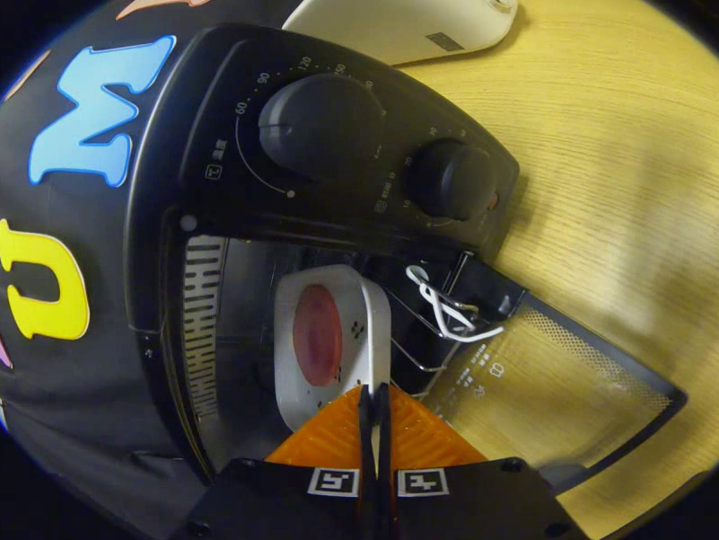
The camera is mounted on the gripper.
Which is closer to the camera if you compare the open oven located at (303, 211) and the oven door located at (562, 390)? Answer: the open oven
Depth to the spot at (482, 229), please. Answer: about 14.4 cm
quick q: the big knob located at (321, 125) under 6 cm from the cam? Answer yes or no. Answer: no
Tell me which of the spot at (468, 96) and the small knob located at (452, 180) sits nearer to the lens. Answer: the small knob located at (452, 180)
